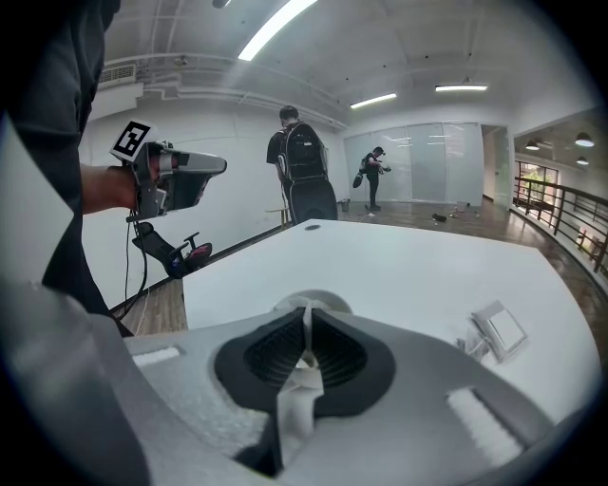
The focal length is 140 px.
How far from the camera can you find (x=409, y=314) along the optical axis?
0.526ft

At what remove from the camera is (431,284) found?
19.5 centimetres

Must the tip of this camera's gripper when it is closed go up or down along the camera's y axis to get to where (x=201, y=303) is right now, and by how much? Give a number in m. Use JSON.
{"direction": "down", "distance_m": 0.067}

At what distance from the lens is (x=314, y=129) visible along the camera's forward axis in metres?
3.481

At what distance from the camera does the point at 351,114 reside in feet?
11.886

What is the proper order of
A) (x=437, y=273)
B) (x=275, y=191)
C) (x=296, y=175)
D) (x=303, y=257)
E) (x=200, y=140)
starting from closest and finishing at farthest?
1. (x=437, y=273)
2. (x=303, y=257)
3. (x=296, y=175)
4. (x=200, y=140)
5. (x=275, y=191)

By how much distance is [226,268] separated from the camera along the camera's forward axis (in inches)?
14.18

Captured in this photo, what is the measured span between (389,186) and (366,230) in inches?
176.93

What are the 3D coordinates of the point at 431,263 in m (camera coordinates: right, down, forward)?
(0.248, 0.041, 0.239)

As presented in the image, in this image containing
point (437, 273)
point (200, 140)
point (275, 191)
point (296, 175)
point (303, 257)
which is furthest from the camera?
point (275, 191)

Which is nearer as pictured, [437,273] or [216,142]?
[437,273]

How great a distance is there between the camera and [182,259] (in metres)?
1.201

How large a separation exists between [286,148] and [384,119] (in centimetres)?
443.4

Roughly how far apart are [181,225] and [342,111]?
542.3 centimetres

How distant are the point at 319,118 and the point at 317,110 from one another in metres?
0.357

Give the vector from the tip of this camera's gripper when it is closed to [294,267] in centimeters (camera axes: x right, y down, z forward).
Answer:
(-2.5, 0.2, 21.6)

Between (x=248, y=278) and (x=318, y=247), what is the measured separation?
19.8 centimetres

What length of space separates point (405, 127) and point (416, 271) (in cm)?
488.2

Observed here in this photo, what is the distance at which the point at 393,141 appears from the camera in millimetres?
3298

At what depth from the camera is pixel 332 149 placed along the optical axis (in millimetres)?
4103

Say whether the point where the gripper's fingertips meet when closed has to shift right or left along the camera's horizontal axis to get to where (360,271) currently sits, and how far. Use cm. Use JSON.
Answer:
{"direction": "right", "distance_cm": 10.6}

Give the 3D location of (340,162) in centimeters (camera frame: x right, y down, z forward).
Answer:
(106.4, -272.1, 445.2)

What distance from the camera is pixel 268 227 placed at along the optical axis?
3029mm

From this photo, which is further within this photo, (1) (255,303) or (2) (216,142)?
(2) (216,142)

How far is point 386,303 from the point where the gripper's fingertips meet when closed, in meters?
0.150

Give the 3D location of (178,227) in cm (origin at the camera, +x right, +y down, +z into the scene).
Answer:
(-201.7, -24.4, 176.9)

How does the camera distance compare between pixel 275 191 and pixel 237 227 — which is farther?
pixel 275 191
